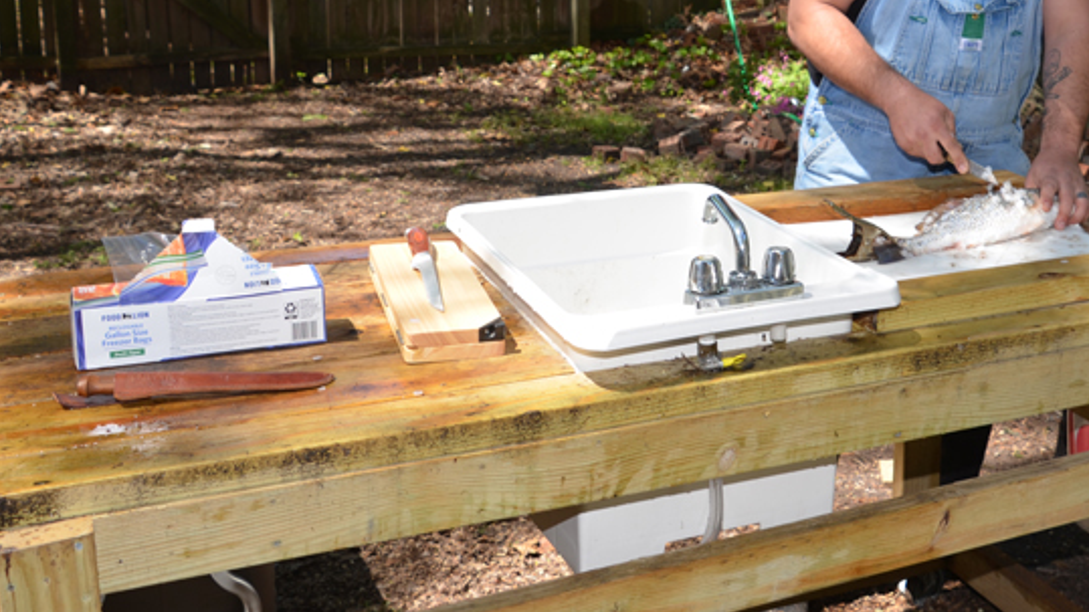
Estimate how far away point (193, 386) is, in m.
1.699
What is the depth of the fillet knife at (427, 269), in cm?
204.8
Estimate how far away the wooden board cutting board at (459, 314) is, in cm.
193.7
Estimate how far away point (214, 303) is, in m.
1.808
